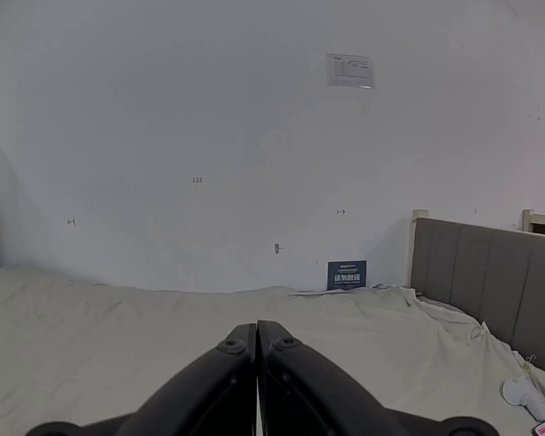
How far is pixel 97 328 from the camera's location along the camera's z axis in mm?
708

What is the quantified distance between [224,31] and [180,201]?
0.811 m

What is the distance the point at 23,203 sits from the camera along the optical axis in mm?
1159

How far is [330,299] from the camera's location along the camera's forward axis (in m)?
1.076

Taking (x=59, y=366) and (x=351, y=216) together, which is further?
(x=351, y=216)

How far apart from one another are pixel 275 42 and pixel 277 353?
4.442ft

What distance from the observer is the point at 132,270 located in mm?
1203

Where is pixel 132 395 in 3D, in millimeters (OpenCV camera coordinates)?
(-271, 358, 463)

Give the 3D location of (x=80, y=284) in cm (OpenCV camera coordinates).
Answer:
(-82.5, 30.2, 105.5)

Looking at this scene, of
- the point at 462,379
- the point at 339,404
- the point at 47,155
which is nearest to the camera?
the point at 339,404

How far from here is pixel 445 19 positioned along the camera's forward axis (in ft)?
3.802

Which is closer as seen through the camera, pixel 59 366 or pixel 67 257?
pixel 59 366

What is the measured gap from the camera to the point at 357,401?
60mm

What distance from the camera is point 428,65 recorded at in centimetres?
118.2

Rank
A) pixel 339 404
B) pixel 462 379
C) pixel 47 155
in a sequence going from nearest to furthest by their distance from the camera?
pixel 339 404, pixel 462 379, pixel 47 155

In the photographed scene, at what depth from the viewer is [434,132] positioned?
1211 mm

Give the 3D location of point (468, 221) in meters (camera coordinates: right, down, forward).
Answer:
(0.990, 0.032, 1.253)

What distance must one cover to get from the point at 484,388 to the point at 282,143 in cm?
109.0

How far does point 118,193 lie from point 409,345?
4.098ft

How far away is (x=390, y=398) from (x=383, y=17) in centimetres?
154.9

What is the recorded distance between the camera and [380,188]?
4.004 ft

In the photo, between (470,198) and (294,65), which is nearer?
(294,65)

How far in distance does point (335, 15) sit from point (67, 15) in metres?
1.480
